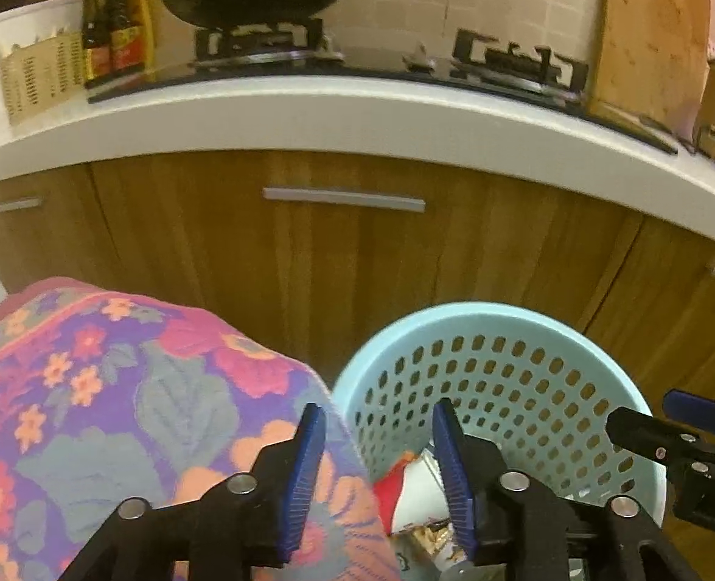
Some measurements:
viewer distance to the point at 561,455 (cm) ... 32.1
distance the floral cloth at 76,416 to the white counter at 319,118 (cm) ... 26.8
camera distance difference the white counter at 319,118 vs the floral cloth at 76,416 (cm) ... 11.6
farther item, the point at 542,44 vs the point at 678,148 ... point at 542,44
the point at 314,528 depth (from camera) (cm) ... 13.0
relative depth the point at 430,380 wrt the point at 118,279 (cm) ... -8.6
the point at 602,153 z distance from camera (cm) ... 24.9
